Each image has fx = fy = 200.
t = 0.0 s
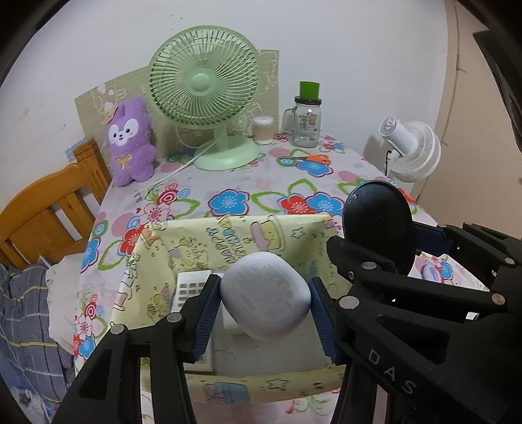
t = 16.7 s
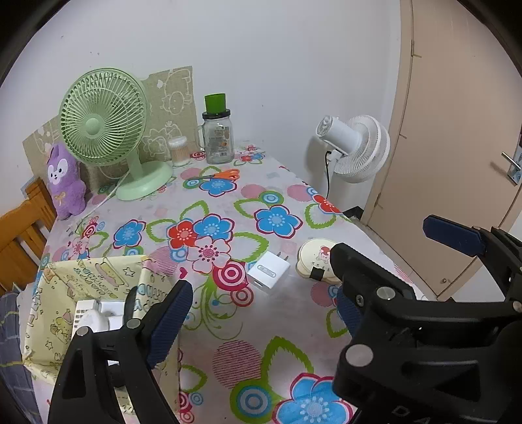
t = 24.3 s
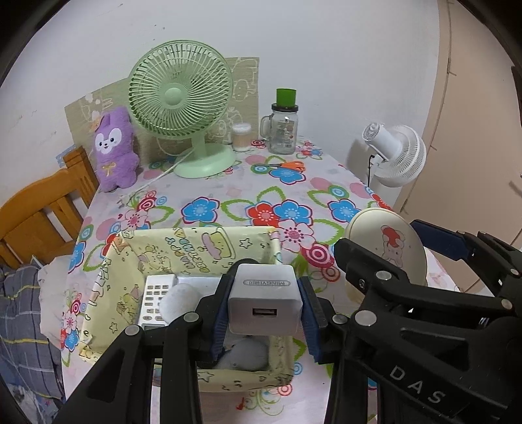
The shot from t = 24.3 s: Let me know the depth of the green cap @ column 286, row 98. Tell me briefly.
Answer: The green cap @ column 286, row 98 sits about 42.7 cm away.
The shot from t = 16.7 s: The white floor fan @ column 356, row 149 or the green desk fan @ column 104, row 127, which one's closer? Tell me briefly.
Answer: I'd say the green desk fan.
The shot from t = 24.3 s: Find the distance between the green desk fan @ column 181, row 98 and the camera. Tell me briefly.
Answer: Estimated at 27.9 cm.
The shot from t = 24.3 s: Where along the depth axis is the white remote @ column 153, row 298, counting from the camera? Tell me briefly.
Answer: Close to 21.6 cm.
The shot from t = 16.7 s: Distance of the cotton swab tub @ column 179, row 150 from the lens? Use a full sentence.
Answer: The camera is 48.5 cm from the cotton swab tub @ column 179, row 150.
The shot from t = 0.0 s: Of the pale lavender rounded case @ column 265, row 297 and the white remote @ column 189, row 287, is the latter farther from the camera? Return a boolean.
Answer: True
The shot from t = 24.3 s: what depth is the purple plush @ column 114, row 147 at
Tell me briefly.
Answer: Maybe 36.9 cm.
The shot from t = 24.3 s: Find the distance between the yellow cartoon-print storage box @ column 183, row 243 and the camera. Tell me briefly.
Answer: It's 21.2 cm away.
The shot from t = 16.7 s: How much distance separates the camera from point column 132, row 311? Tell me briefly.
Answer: Roughly 17.4 cm from the viewpoint.
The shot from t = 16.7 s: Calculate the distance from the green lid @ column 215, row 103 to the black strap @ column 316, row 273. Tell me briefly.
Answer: Straight line: 42.7 cm.
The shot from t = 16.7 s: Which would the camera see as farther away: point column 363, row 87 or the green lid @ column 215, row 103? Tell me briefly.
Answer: Point column 363, row 87 lies farther out.
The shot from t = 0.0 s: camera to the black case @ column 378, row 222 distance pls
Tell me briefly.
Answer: Close to 11.8 cm.
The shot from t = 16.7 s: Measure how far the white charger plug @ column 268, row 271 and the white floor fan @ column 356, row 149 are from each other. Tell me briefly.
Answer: approx 61.5 cm
